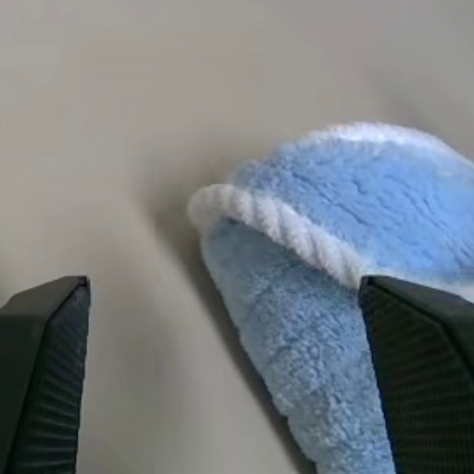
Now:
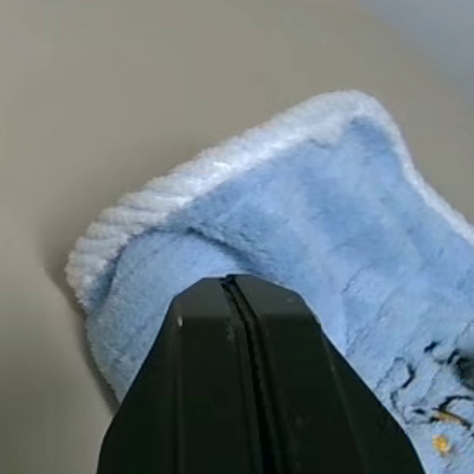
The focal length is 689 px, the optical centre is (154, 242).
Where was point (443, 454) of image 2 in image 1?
hidden
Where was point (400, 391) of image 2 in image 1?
hidden
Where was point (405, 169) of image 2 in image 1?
moved
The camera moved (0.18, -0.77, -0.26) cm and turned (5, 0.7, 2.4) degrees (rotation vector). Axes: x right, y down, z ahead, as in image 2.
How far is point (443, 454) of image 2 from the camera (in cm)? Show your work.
In image 1: hidden, so can't triangulate
Estimated depth ≈ 19.3 cm
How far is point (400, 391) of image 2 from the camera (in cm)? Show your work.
In image 1: hidden, so can't triangulate
Estimated depth ≈ 19.9 cm
